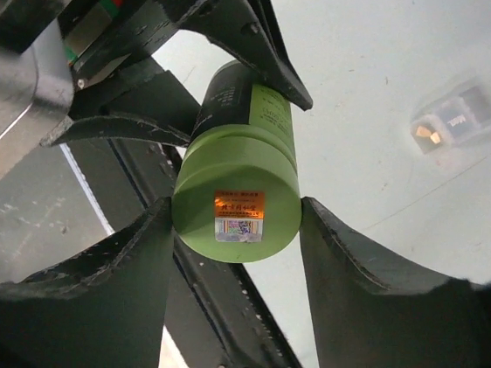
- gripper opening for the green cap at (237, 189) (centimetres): 4
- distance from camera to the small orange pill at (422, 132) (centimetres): 38
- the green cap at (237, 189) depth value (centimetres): 13
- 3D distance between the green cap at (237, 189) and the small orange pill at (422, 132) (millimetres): 317
